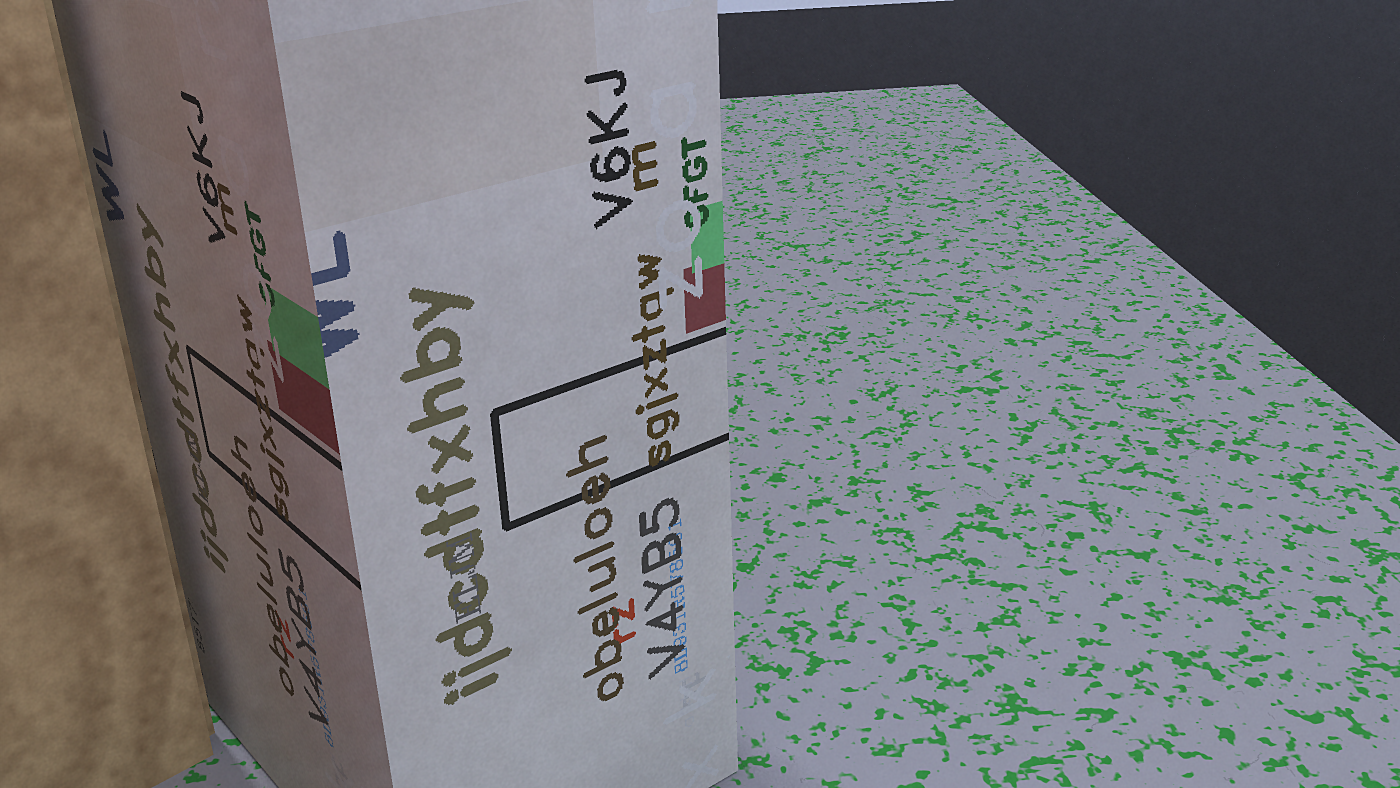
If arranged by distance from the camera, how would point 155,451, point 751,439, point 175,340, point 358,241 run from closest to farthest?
point 358,241, point 175,340, point 155,451, point 751,439

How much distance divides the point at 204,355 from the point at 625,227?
0.229ft

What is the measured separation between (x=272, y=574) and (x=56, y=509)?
41mm

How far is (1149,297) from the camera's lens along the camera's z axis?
46.8cm

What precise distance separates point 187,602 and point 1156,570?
20.7 centimetres

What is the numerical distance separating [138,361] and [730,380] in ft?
0.656

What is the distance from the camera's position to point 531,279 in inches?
7.87

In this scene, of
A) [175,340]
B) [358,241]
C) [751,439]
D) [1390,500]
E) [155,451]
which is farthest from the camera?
[751,439]

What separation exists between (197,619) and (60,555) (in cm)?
3.9

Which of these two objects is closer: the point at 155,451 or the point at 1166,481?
the point at 155,451

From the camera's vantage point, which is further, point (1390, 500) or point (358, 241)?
point (1390, 500)

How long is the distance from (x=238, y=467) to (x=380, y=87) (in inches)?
3.05

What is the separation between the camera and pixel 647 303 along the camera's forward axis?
21.5cm

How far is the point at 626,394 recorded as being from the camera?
0.715 feet

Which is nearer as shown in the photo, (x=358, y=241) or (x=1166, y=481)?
(x=358, y=241)

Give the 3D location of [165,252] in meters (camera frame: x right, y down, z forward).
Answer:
(-0.083, -0.022, 0.222)

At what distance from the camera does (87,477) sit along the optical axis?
24.1 centimetres

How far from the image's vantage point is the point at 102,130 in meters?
0.229

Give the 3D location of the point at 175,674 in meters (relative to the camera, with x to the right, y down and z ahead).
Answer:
(-0.097, 0.052, 0.264)

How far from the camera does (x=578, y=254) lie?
20.4cm

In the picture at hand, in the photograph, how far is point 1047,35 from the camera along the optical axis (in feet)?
13.973

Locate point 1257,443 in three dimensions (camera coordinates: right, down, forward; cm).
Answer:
(14.6, 1.3, 37.5)

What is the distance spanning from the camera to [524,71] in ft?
0.618
